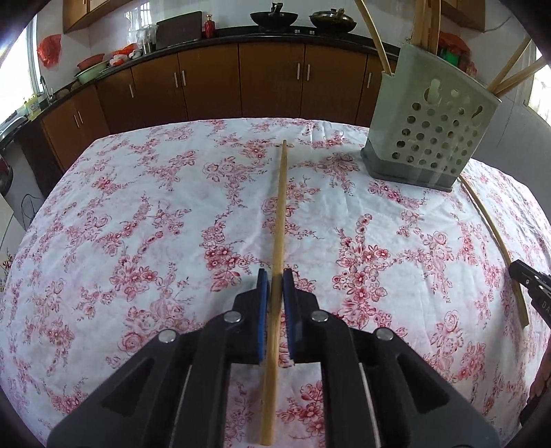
> Depth reading at point (409,273)? Don't use digits.
Thirteen centimetres.
> Compute the depth of point (161,107) in camera coordinates. Don't use digits.
One hundred sixteen centimetres.
> Tell me how far into the scene point (250,280) sits, measured from the camera. Don't use digits.
Thirteen centimetres.
> I'd like the distance from the camera to point (166,216). Don't use digits.
Sixteen centimetres.
> Please tell me the depth of point (150,284) as seen from the camera. Don't use digits.
Twelve centimetres.
> Would point (446,158) be more than 9 centimetres from the camera in this shot?
Yes.
